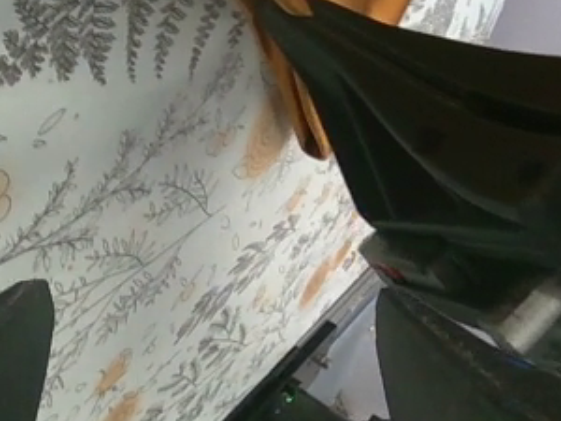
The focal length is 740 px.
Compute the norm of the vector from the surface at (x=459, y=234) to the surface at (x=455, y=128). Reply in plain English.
The direct distance between the surface at (x=459, y=234) and the surface at (x=455, y=128) works out to 1.1 inches.

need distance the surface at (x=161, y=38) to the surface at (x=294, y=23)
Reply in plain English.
Measured point to point, the surface at (x=161, y=38) and the surface at (x=294, y=23) are 1.7 inches apart.

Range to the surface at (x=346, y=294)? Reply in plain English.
The distance between the lens and the surface at (x=346, y=294) is 24.7 inches.

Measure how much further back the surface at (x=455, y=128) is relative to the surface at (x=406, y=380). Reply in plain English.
The depth offset of the surface at (x=455, y=128) relative to the surface at (x=406, y=380) is 2.4 inches.

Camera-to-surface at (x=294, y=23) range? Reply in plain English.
Along the camera's viewing axis, the surface at (x=294, y=23) is 8.8 inches out.

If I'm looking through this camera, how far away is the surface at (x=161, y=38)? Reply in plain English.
The scene depth at the surface at (x=161, y=38) is 7.9 inches.

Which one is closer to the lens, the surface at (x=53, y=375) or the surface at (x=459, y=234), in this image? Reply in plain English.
Of the surface at (x=53, y=375) and the surface at (x=459, y=234), the shallower in depth is the surface at (x=459, y=234).

